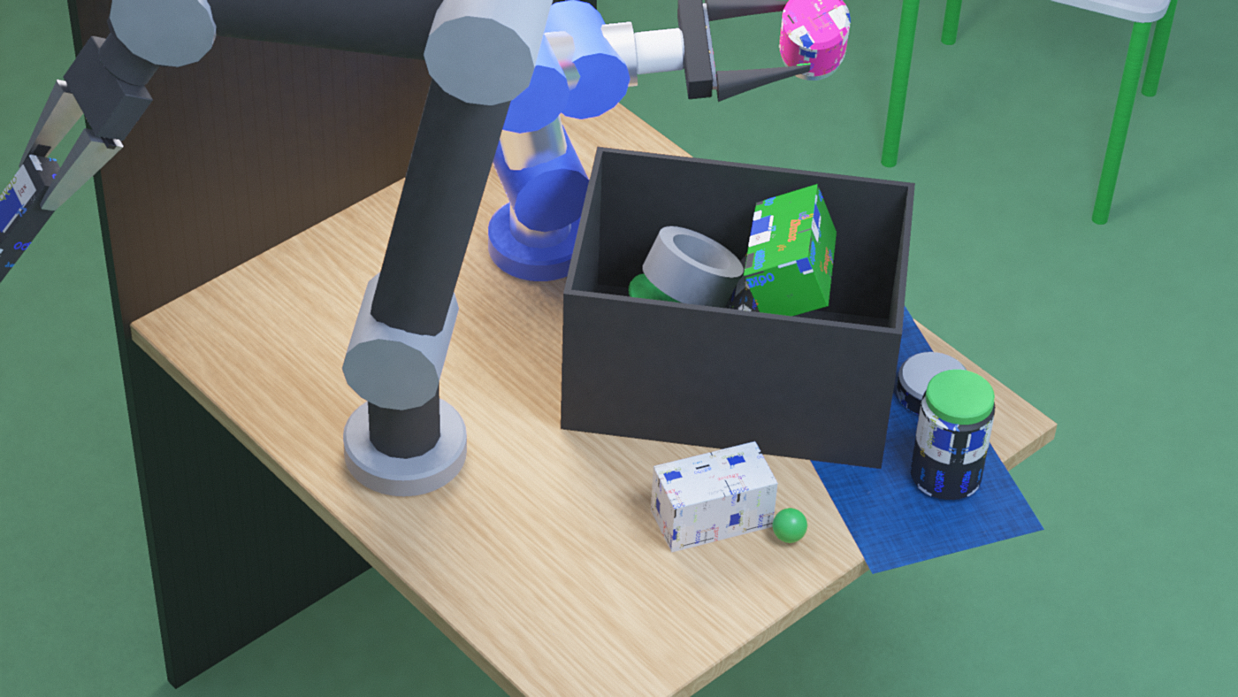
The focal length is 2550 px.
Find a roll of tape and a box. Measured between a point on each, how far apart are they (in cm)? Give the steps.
Roll of tape: at (692, 268), depth: about 297.9 cm
Box: at (713, 496), depth: about 283.9 cm
Gap in the image plane: about 25.9 cm
Depth gap = 297.9 - 283.9 = 14.0 cm
Total distance = sqrt(gap in the image plane^2 + depth gap^2) = sqrt(25.9^2 + 14.0^2) = 29.4 cm
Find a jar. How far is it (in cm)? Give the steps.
Location: (953, 434)
Edges: (941, 498), (965, 370)
Apparent span = sqrt((965 - 941)^2 + (498 - 370)^2) = 130 px
True span: about 15.5 cm
Depth = focal length * true span / apparent span = 2550 * 15.5 / 130 = 304.0 cm
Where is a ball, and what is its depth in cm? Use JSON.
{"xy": [790, 524], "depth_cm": 286.6}
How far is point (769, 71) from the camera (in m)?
3.099
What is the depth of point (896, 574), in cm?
380.3
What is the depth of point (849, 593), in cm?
377.4
